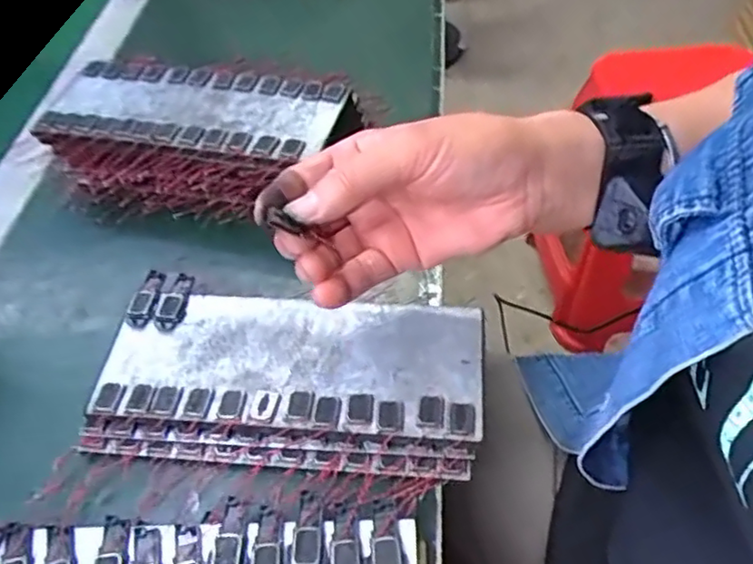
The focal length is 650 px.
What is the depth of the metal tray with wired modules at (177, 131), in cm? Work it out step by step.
Endpoints: (58, 97), (360, 126)
Real size ≈ 21.1 cm
Apparent size = √((360 - 58)² + (126 - 97)²) = 303 px
Distance = focal length · real size / apparent size = 650 · 21.1 / 303 = 45.3 cm
